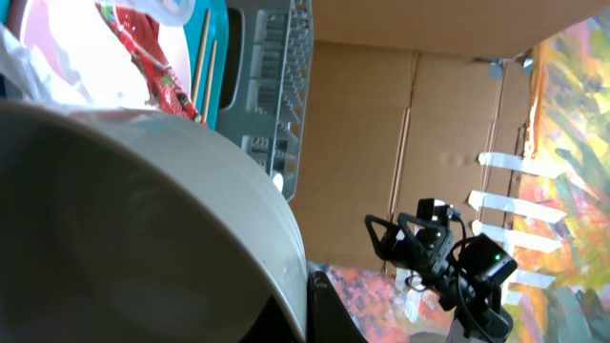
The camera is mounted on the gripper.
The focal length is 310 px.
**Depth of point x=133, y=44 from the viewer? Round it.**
~9 in

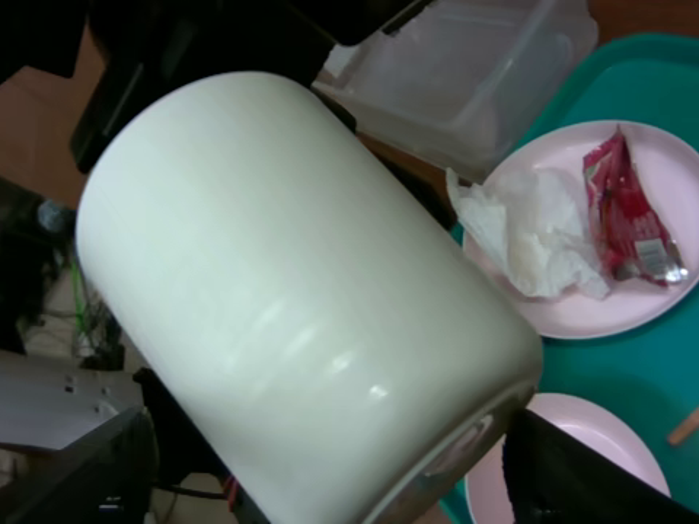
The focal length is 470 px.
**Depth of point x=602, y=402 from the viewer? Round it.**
~13 in

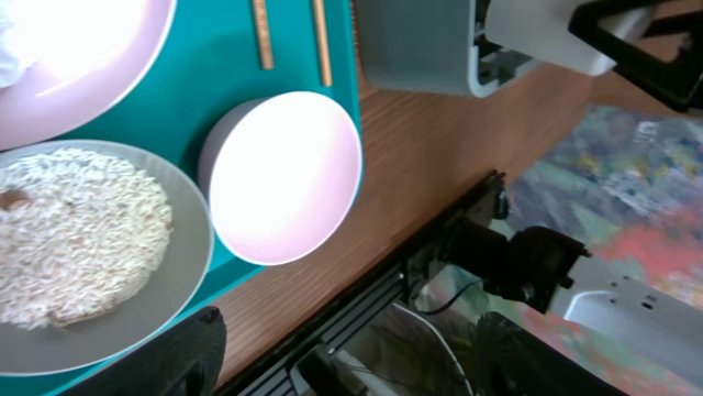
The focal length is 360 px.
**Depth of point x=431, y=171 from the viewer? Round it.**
~17 in

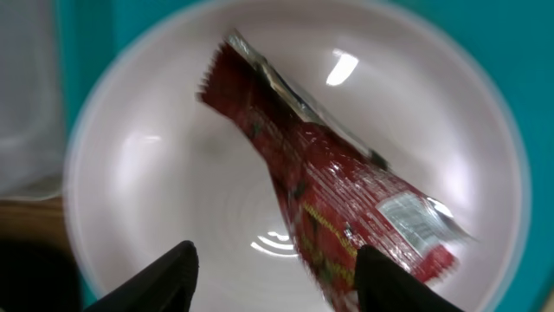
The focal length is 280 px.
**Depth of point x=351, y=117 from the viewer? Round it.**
~5 in

